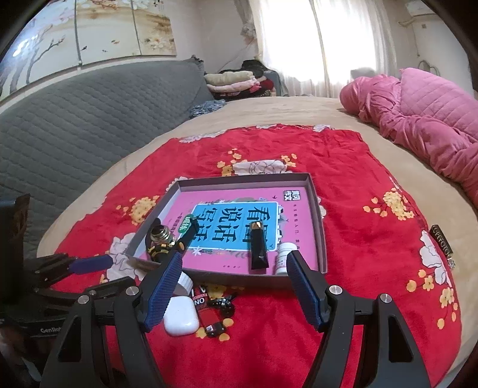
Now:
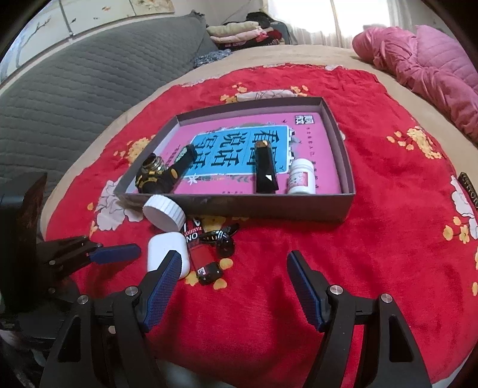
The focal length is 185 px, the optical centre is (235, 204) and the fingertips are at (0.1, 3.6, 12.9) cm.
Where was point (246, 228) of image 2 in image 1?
[243, 296]
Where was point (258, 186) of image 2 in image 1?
[253, 263]
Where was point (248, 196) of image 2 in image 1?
[244, 275]
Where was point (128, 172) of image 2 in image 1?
[136, 235]
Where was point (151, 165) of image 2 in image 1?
[160, 235]
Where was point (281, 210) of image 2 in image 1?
[270, 284]
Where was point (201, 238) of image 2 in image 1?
[208, 303]
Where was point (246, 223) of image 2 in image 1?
[243, 292]
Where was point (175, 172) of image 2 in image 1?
[182, 245]
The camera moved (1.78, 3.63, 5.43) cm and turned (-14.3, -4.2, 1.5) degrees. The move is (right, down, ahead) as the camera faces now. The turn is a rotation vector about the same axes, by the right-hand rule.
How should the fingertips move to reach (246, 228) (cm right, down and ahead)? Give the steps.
In image 1: (243, 296)
Lens distortion: too large to triangulate
Estimated depth ≈ 18.4 cm
Right of the camera = (x - centre x) * depth / focal length = (246 - 235) * 18.4 / 185 = 1.1 cm
Down from the camera = (y - centre y) * depth / focal length = (228 - 204) * 18.4 / 185 = 2.4 cm
From the fingertips = (right, down, depth) - fingertips = (1.1, 2.4, 18.4) - (0.1, 3.6, 12.9) = (1.0, -1.2, 5.5) cm
If I closed now, would that point be between the fingertips? no
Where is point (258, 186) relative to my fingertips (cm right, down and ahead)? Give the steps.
In image 1: (253, 263)
Lens distortion: too large to triangulate
Estimated depth ≈ 18.5 cm
Right of the camera = (x - centre x) * depth / focal length = (258 - 235) * 18.5 / 185 = 2.3 cm
Down from the camera = (y - centre y) * depth / focal length = (186 - 204) * 18.5 / 185 = -1.8 cm
From the fingertips = (right, down, depth) - fingertips = (2.3, -1.8, 18.5) - (0.1, 3.6, 12.9) = (2.2, -5.4, 5.6) cm
If I closed now, would that point be between the fingertips? no
